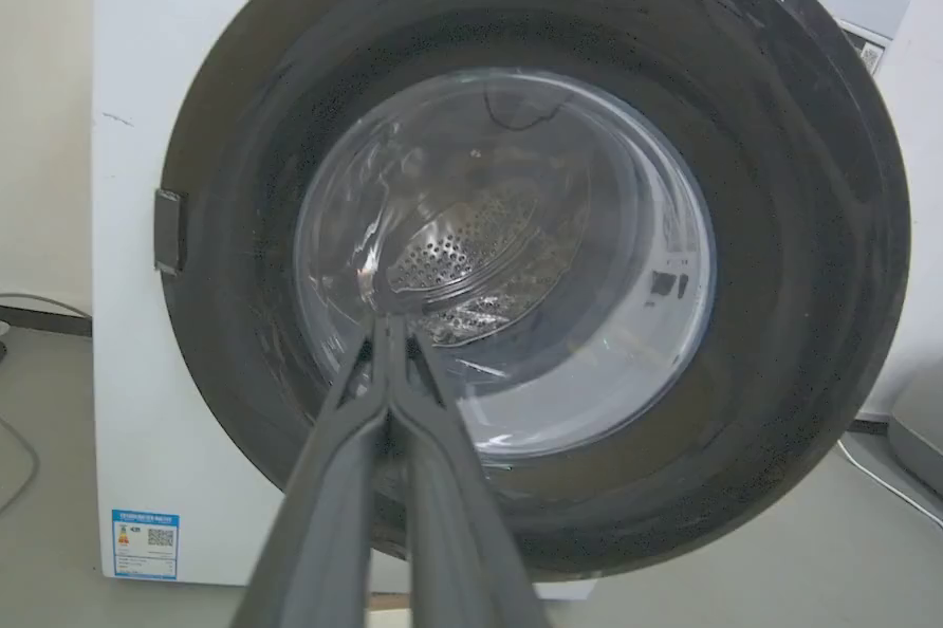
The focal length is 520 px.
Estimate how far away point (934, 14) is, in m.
0.868
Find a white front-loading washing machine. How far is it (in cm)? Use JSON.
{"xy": [519, 134], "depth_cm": 43.3}
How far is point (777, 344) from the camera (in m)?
0.361
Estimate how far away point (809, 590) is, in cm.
82.3
